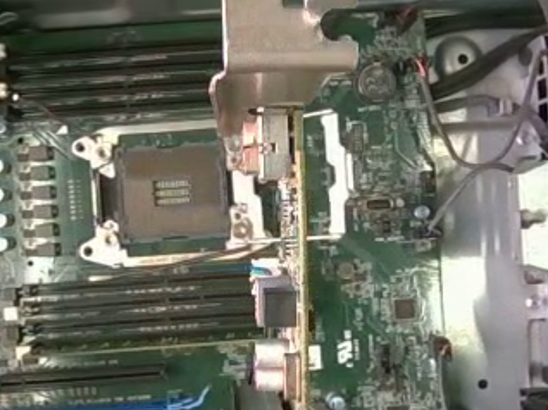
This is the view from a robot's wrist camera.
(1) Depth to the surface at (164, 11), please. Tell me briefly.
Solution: From where the picture was taken, the surface at (164, 11) is about 0.356 m away.
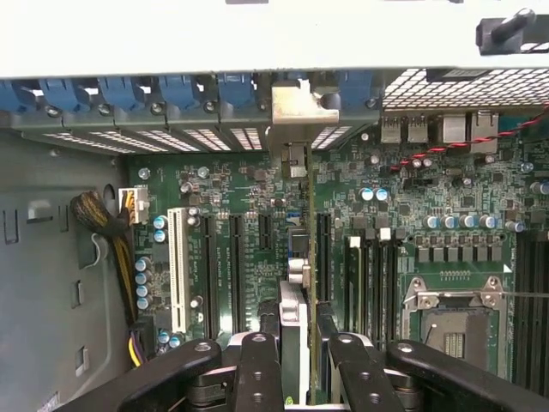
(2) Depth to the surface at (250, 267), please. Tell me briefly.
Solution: From where the picture was taken, the surface at (250, 267) is about 0.242 m away.
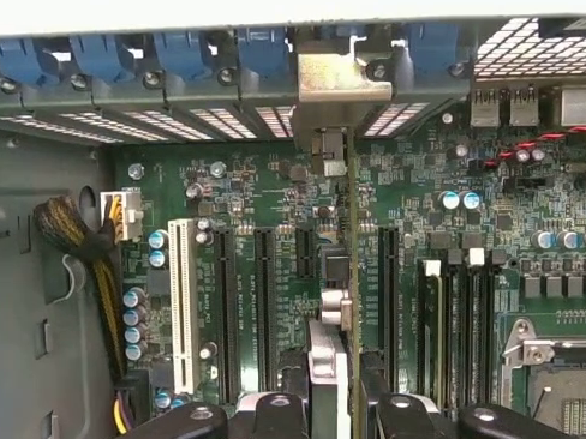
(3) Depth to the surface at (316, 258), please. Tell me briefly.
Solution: From where the picture was taken, the surface at (316, 258) is about 0.235 m away.
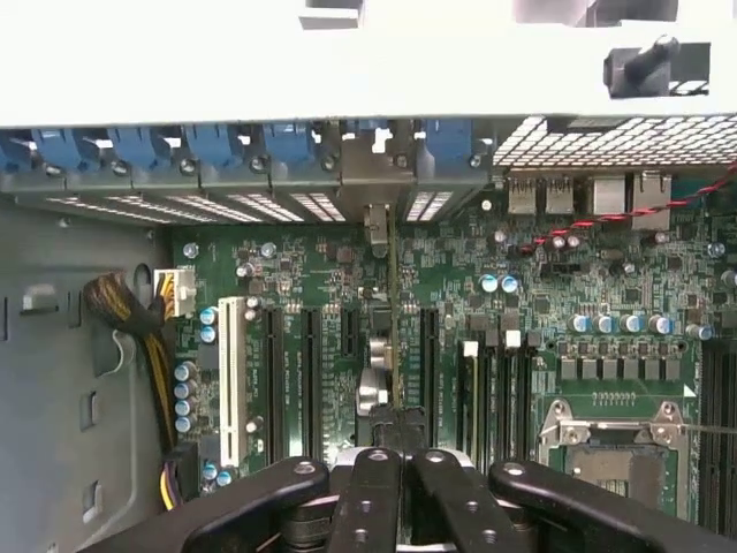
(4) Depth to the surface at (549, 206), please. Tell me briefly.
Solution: From where the picture was taken, the surface at (549, 206) is about 0.217 m away.
